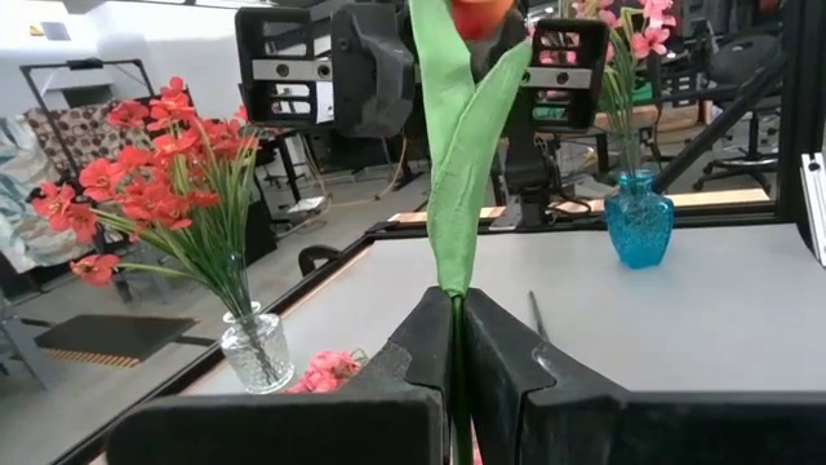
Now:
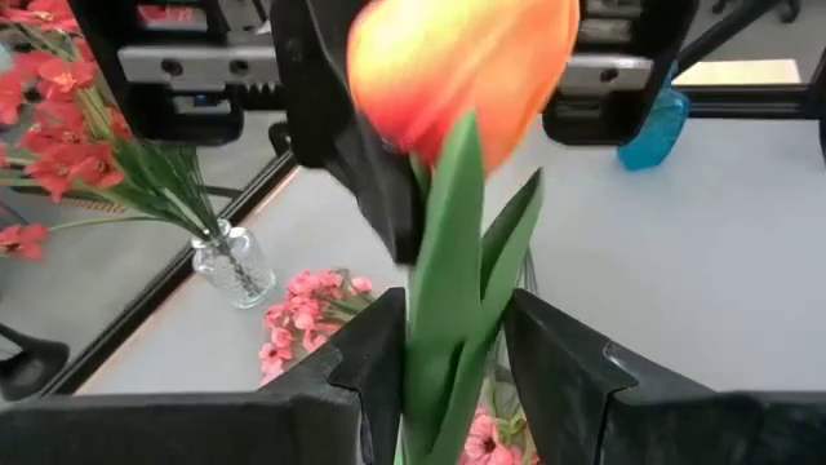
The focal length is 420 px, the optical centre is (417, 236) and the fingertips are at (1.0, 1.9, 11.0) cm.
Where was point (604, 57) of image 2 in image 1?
[558, 69]
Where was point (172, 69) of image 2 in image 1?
[282, 70]
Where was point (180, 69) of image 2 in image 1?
[287, 70]
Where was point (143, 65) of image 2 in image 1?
[266, 68]
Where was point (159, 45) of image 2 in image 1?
[276, 59]
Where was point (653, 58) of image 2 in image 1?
[591, 68]
